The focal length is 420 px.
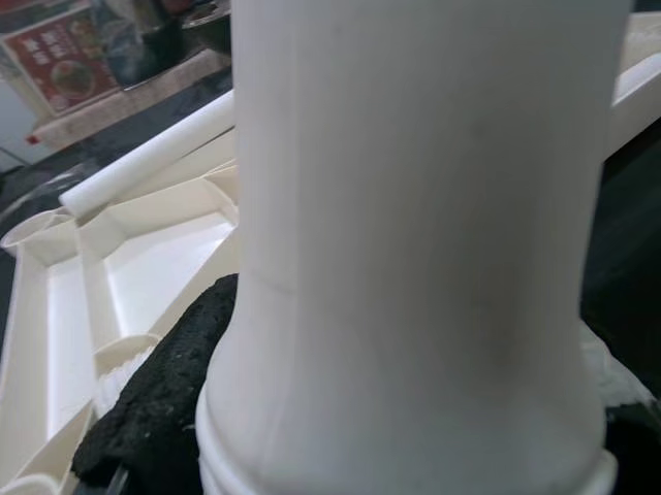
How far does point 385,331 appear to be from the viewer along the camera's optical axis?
1.97 inches

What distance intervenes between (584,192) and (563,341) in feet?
0.078

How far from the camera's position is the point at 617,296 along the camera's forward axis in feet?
0.577

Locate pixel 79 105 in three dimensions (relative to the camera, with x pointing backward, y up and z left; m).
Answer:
(-0.982, 0.337, 0.600)

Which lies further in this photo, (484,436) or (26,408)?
(26,408)

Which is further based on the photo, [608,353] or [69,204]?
[69,204]

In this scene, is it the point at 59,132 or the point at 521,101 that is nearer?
the point at 521,101

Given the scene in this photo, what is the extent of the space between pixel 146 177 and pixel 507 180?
376 millimetres

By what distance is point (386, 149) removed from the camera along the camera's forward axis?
48 millimetres

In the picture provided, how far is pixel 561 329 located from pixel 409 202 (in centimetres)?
3.1

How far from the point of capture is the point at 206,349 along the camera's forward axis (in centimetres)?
6.9

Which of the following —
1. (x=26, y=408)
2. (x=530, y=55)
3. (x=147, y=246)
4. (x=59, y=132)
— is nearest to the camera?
(x=530, y=55)

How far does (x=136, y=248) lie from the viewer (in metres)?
0.349

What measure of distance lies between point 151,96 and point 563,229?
1.130m

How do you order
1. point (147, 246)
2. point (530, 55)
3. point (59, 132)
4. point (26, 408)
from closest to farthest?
point (530, 55) < point (26, 408) < point (147, 246) < point (59, 132)

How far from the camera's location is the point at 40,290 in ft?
1.032

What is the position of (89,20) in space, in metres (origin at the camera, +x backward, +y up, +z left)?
(-0.913, 0.500, 0.536)

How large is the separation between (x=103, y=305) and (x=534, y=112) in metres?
0.305

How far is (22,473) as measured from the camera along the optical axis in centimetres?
16.1

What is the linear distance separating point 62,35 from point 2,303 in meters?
0.824

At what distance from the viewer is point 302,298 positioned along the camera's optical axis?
5.3cm

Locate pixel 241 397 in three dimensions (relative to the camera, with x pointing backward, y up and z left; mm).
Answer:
(-61, -22, 14)

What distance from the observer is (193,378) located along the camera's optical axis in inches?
2.58
